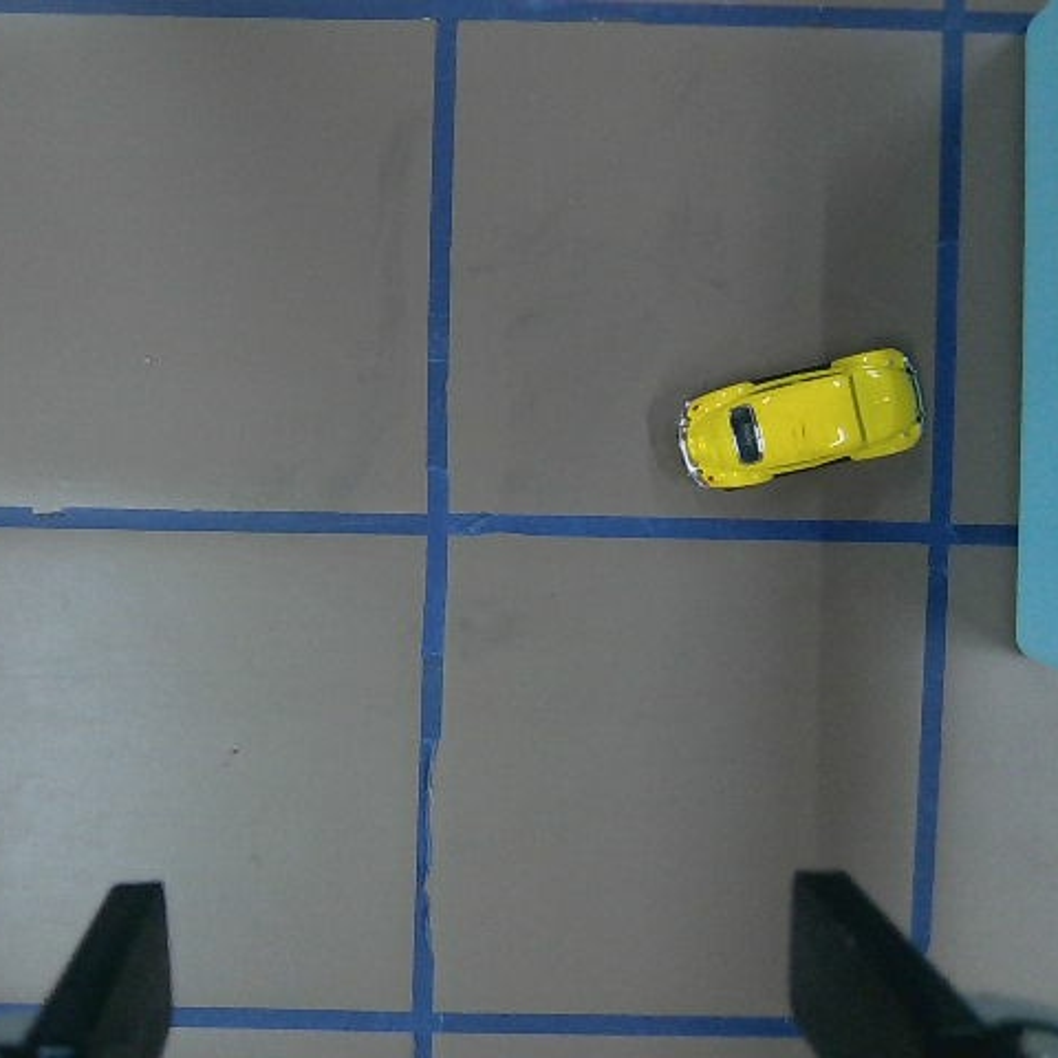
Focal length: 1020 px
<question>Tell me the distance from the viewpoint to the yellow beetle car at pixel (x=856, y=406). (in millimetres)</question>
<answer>The depth is 448 mm.</answer>
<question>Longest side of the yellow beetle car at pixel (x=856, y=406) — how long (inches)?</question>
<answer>4 in or so.</answer>
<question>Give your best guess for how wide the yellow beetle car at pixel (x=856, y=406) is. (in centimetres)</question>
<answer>About 4 cm across.</answer>
